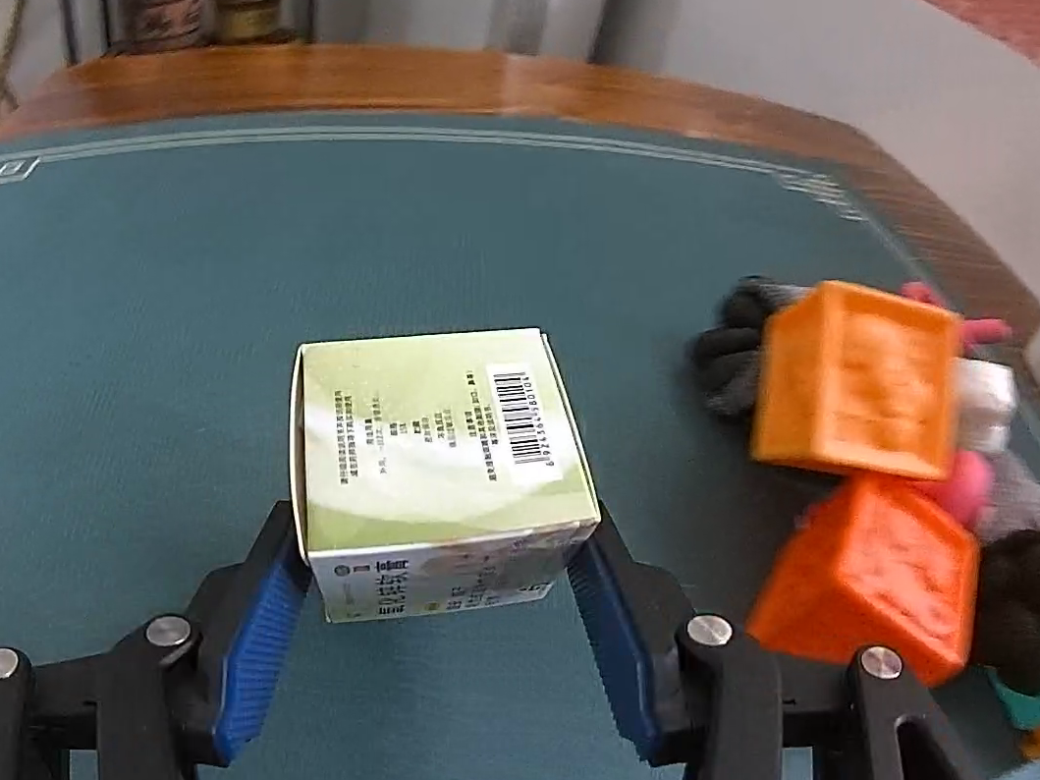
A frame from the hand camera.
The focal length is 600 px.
0.02 metres of clearance, enough for the small carton? (yes/no) no
closer to camera: the small carton or the green mat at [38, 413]? Answer in a sentence. The small carton is closer to the camera.
The wooden table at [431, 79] is how far from the camera? Tell me briefly. 0.468 metres or so.
